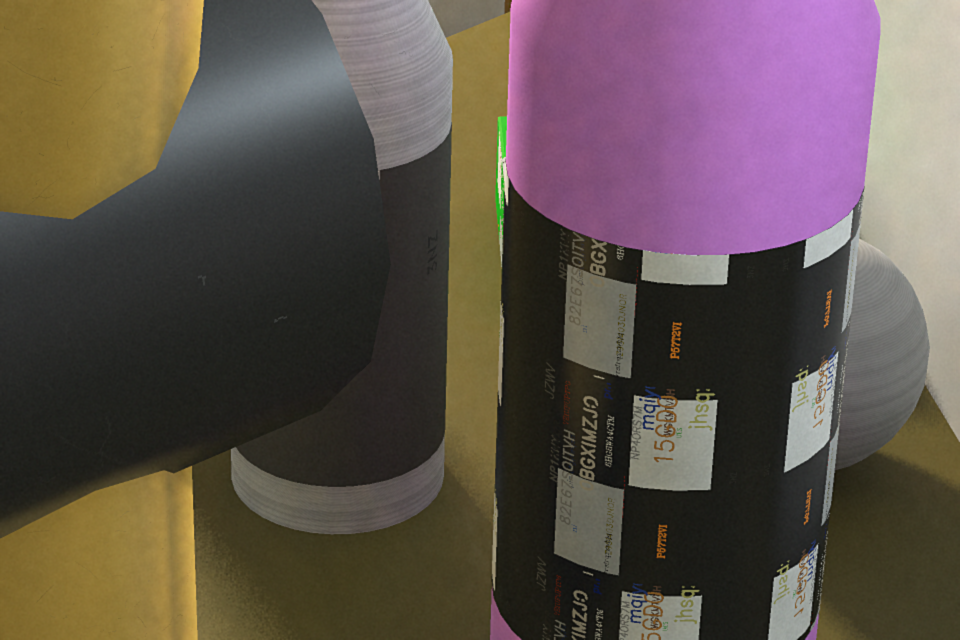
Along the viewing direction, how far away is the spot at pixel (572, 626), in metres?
0.628

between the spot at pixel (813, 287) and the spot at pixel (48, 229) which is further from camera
spot at pixel (813, 287)

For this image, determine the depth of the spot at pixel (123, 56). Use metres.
0.446

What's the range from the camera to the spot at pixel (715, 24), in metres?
0.552

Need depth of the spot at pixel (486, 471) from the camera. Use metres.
0.772

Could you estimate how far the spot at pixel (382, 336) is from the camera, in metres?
0.718

